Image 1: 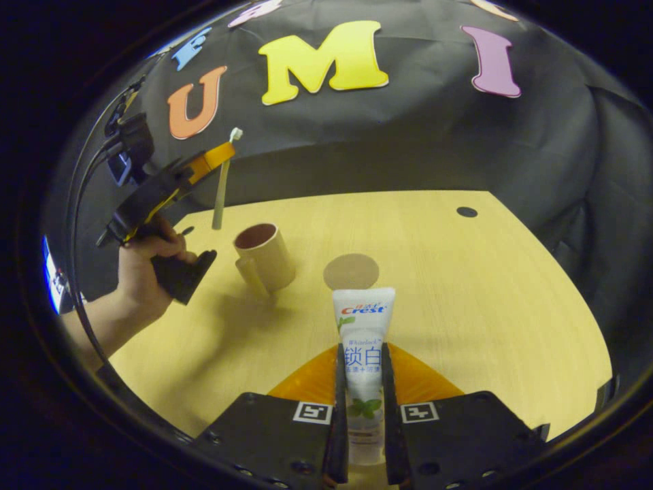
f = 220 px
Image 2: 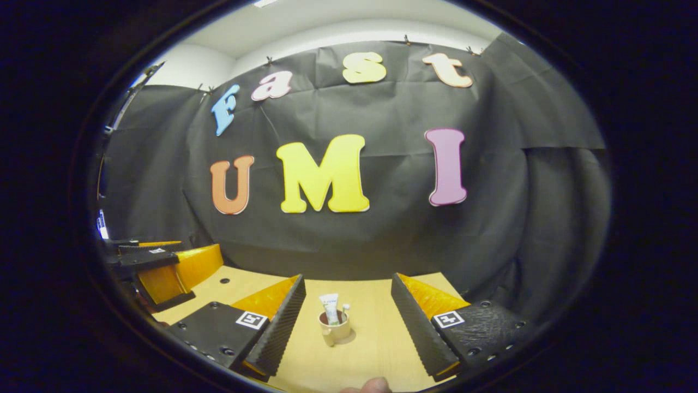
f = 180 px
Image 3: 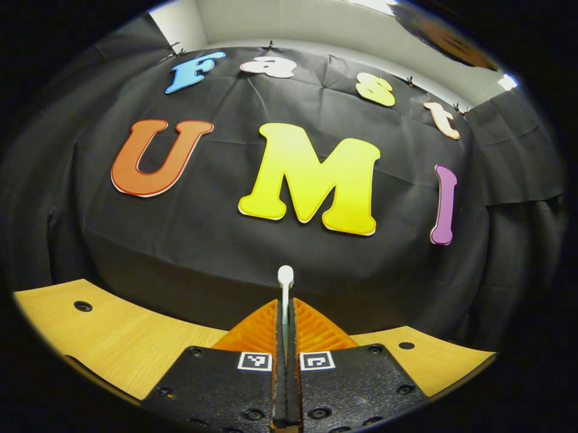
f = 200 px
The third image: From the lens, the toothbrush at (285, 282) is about 15.4 cm away.
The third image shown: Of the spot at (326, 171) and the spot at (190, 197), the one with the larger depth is the spot at (326, 171).
